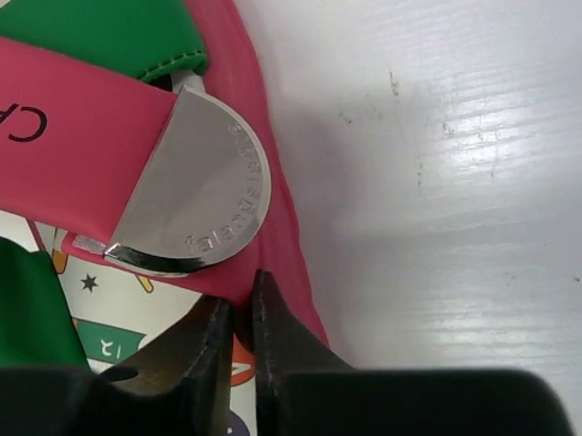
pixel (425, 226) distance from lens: 0.170 metres
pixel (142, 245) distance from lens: 0.109 metres
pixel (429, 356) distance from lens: 0.176 metres
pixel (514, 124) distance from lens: 0.160 metres
